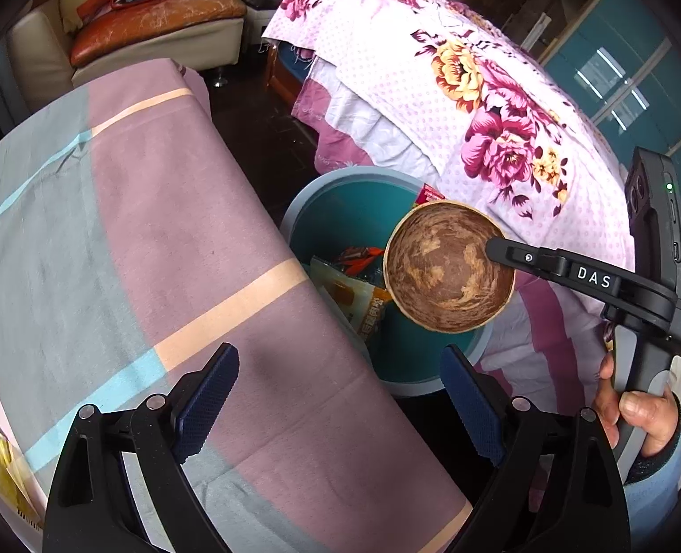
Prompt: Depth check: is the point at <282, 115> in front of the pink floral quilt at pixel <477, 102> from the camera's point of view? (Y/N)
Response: N

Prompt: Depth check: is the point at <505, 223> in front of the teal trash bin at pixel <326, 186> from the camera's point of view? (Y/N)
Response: N

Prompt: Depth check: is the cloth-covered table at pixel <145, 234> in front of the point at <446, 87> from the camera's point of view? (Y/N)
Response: Y

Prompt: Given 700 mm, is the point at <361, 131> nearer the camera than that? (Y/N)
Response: Y

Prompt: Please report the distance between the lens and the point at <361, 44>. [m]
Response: About 0.325 m from the camera.

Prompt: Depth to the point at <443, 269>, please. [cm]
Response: Maybe 21.2 cm.

